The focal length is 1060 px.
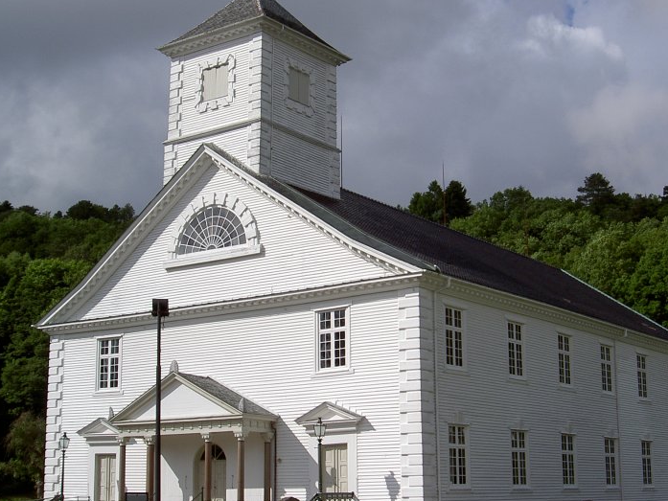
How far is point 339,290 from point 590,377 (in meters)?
11.2

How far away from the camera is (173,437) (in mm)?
32682

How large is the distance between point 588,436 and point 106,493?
16.1 meters

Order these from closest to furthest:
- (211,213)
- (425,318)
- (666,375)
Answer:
(425,318) → (211,213) → (666,375)

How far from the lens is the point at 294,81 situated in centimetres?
3590

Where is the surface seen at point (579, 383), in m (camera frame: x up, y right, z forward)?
(-4.48, 8.25, 35.37)

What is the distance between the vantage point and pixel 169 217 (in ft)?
113

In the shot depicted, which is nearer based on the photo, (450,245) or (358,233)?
(358,233)

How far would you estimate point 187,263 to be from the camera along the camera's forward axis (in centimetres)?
3358

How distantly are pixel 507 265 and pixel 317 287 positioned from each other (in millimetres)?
11634

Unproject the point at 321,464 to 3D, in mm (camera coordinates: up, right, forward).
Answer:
(-5761, -336, 28506)

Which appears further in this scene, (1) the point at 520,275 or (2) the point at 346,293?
(1) the point at 520,275

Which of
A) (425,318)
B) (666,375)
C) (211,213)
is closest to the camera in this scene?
(425,318)

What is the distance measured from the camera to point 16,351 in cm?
6522

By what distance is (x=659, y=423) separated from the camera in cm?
4031

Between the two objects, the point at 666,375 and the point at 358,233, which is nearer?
the point at 358,233

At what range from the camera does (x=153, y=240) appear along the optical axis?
34842 mm

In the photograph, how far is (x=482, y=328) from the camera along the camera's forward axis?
3086cm

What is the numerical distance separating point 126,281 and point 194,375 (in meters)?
4.57

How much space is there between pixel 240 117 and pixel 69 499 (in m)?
13.8

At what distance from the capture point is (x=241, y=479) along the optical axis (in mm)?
29964

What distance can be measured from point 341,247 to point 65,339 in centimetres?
1186

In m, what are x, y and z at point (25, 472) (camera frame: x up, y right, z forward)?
(-11.91, -16.52, 57.07)
